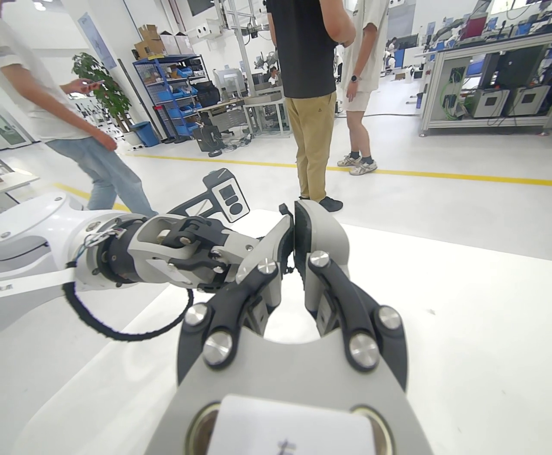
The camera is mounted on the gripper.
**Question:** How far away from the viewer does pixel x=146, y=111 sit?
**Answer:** roughly 171.4 in

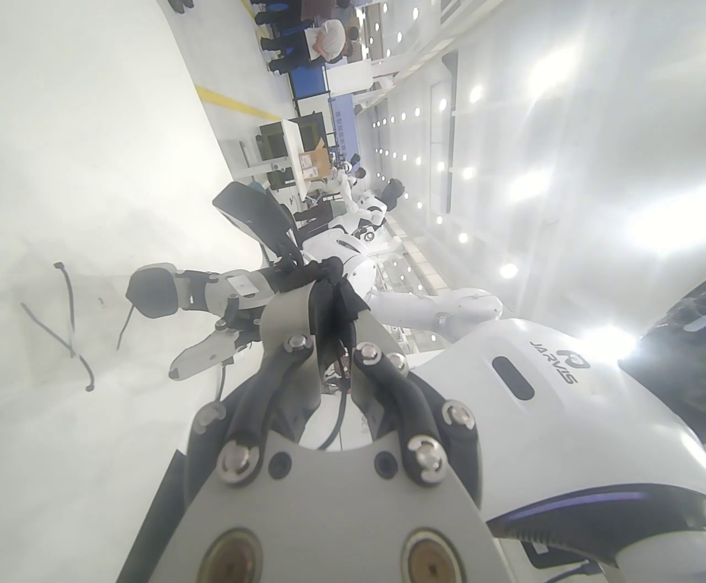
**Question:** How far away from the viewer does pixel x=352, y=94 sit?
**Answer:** roughly 214.6 in

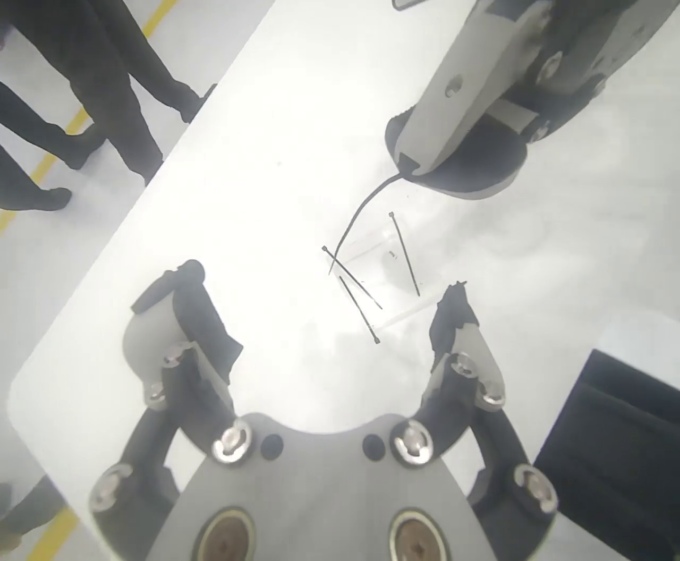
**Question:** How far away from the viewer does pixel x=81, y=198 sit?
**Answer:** roughly 54.2 in

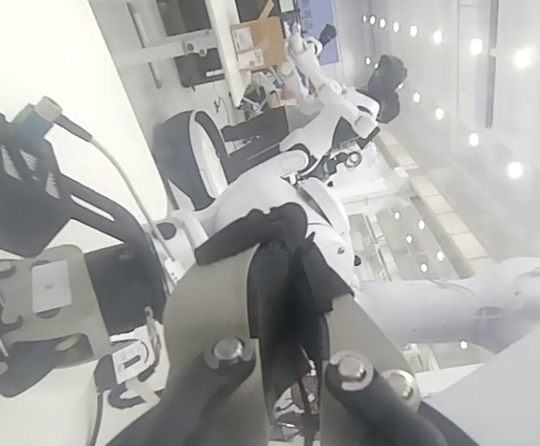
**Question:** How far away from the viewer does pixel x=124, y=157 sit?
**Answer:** roughly 27.2 in

